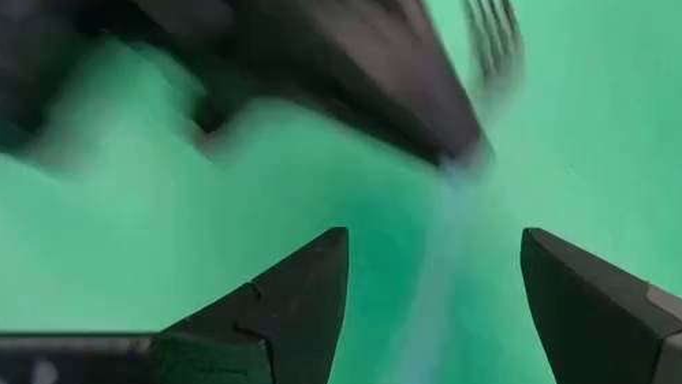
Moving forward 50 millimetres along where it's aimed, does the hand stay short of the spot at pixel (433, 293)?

yep

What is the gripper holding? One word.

Nothing

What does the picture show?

A blurry wrist-camera view of two open black gripper jaws over a green surface, with a dark blurred object and the tines of a fork near the top.

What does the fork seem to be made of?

Shiny metal

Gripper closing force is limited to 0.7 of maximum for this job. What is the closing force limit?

0.7 of maximum

